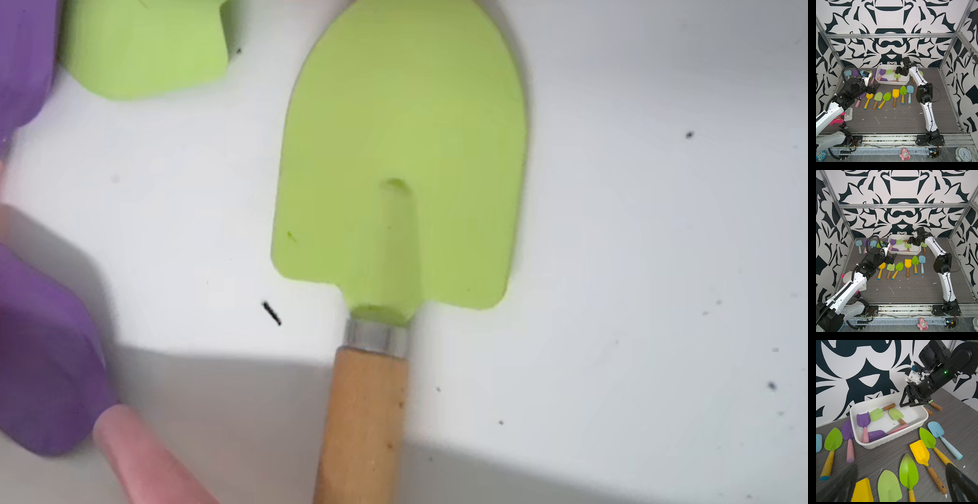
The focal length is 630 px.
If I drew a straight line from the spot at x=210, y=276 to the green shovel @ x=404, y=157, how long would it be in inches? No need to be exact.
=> 3
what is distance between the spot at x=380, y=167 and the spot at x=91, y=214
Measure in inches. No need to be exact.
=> 5
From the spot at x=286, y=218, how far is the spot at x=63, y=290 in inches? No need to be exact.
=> 4
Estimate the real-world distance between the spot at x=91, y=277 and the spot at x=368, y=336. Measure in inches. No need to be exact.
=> 5
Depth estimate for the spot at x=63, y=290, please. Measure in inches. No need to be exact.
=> 9
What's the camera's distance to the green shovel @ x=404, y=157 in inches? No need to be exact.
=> 8
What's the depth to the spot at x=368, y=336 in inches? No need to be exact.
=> 8
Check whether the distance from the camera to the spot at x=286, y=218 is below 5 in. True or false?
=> false
